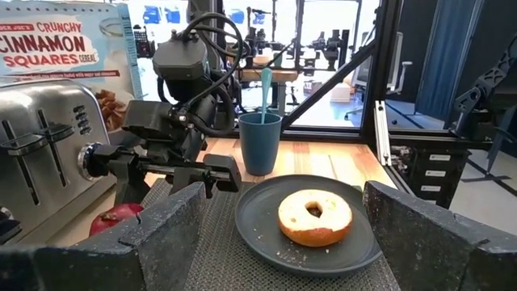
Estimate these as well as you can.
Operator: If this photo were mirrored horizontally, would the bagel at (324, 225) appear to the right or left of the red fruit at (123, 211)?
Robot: Left.
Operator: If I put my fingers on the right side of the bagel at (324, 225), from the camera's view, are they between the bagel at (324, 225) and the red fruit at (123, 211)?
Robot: No.
